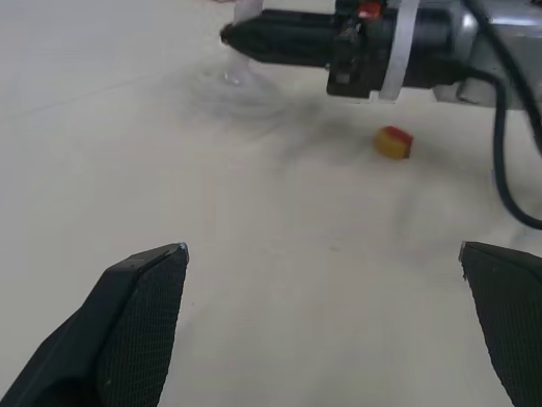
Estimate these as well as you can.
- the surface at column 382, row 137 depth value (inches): 13.7
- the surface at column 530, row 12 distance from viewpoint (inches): 9.5
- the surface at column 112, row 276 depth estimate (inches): 3.0
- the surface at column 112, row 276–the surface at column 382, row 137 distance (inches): 12.1
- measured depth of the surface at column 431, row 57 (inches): 9.8
